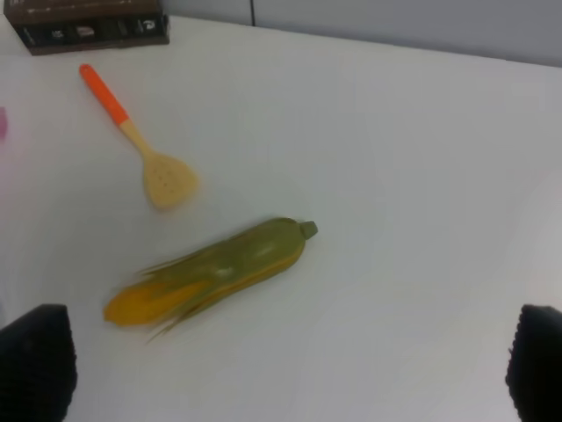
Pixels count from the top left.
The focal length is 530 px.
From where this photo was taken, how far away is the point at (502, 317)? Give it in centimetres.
49.8 cm
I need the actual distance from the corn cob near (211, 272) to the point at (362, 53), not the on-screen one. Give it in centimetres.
30.8 cm
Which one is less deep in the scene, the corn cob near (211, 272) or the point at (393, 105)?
The corn cob near (211, 272)
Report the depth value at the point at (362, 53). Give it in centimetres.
60.3 cm
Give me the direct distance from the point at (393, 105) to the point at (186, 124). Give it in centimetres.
22.3 cm
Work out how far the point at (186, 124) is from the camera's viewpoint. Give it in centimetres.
56.3 cm
